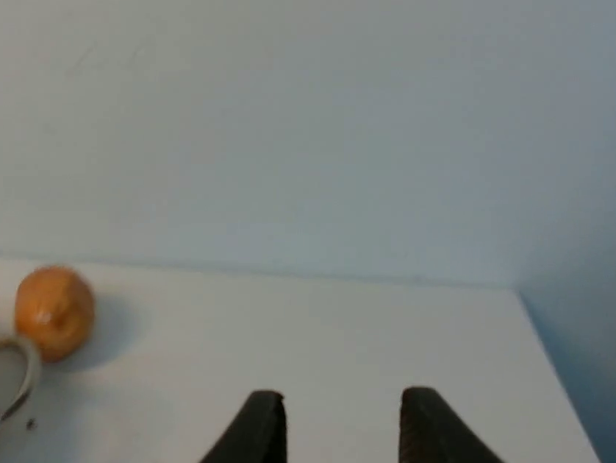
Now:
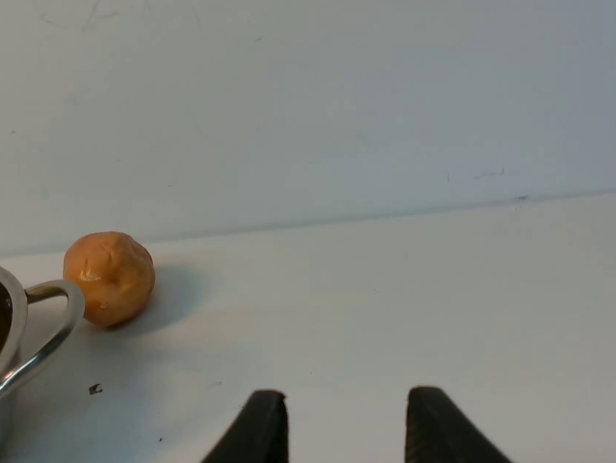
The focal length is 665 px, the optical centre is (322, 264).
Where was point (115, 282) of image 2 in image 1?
[61, 326]
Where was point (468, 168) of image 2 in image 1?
[378, 252]
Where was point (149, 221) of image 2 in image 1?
[93, 249]
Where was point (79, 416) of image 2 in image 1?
[19, 446]
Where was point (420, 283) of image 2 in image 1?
[320, 356]
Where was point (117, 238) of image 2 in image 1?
[68, 280]
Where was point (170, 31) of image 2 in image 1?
[141, 102]
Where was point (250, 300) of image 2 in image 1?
[175, 349]
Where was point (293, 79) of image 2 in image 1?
[242, 159]
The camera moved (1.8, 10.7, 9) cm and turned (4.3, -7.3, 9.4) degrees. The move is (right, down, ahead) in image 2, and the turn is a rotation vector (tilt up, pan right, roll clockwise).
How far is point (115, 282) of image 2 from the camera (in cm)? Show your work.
In image 1: (61, 326)
Lens distortion: small
Without the rotation = (61, 326) rotated by (-4.3, 7.3, -9.4) degrees = (169, 407)
Parallax in y = 407 - 282 = 125 px
Pixels from centre = 407 - 264 = 143 px
Depth = (focal length * move down - pixels from centre * move ahead) / parallax = (665 * 10.7 - 143 * 9) / 125 = (7115.5 - 1287) / 125 = 5828.5 / 125 = 46.6 cm
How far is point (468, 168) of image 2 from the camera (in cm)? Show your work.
In image 1: (378, 252)
Lens distortion: small
Without the rotation = (378, 252) rotated by (-4.3, 7.3, -9.4) degrees = (466, 286)
Parallax in y = 286 - 168 = 118 px
Pixels from centre = 286 - 264 = 22 px
Depth = (focal length * move down - pixels from centre * move ahead) / parallax = (665 * 10.7 - 22 * 9) / 118 = (7115.5 - 198) / 118 = 6917.5 / 118 = 58.6 cm
